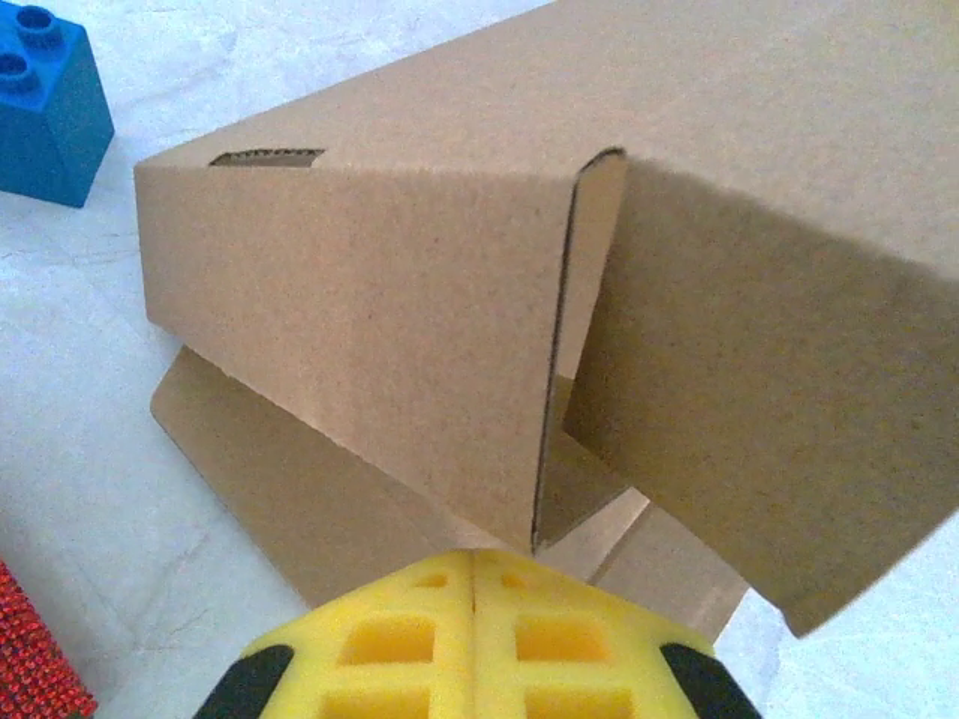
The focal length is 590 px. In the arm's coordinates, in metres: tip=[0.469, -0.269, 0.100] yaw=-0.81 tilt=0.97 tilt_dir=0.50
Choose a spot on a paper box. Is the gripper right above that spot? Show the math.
Paper box: at (711, 186)
Going straight down, the gripper lands at: (475, 584)
Error right in the image ~ -0.002 m
Error up in the image ~ 0.025 m
Image right, in the arm's axes = (cos(yaw), sin(yaw)) = (cos(-0.81), sin(-0.81)) = (0.689, -0.724)
Image up, in the arm's axes = (-sin(yaw), cos(yaw)) = (0.724, 0.689)
Move = error right * image right + error up * image up = -0.002 * (0.689, -0.724) + 0.025 * (0.724, 0.689) = (0.017, 0.019) m
New position = tip + move = (0.469, -0.269) + (0.017, 0.019) = (0.486, -0.250) m
Distance to move = sqrt(0.017**2 + 0.019**2) = 0.025 m
Lined up (within 0.02 m)? 0.025 >= 0.02, so no
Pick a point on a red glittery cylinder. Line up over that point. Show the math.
Red glittery cylinder: at (41, 685)
Going straight down, the gripper lands at: (475, 584)
Error right in the image ~ -0.068 m
Error up in the image ~ -0.014 m
Image right, in the arm's axes = (cos(yaw), sin(yaw)) = (cos(-0.81), sin(-0.81)) = (0.689, -0.724)
Image up, in the arm's axes = (-sin(yaw), cos(yaw)) = (0.724, 0.689)
Move = error right * image right + error up * image up = -0.068 * (0.689, -0.724) + (-0.014) * (0.724, 0.689) = (-0.057, 0.040) m
New position = tip + move = (0.469, -0.269) + (-0.057, 0.040) = (0.412, -0.229) m
Distance to move = sqrt((-0.057)**2 + 0.040**2) = 0.070 m
Lined up before the move (within 0.02 m)? 0.070 >= 0.02, so no
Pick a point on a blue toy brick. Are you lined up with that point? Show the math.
Blue toy brick: at (54, 113)
Going straight down, the gripper lands at: (475, 584)
Error right in the image ~ -0.095 m
Error up in the image ~ 0.110 m
Image right, in the arm's axes = (cos(yaw), sin(yaw)) = (cos(-0.81), sin(-0.81)) = (0.689, -0.724)
Image up, in the arm's axes = (-sin(yaw), cos(yaw)) = (0.724, 0.689)
Move = error right * image right + error up * image up = -0.095 * (0.689, -0.724) + 0.110 * (0.724, 0.689) = (0.014, 0.145) m
New position = tip + move = (0.469, -0.269) + (0.014, 0.145) = (0.483, -0.124) m
Distance to move = sqrt(0.014**2 + 0.145**2) = 0.146 m
Lined up (within 0.02 m)? 0.146 >= 0.02, so no
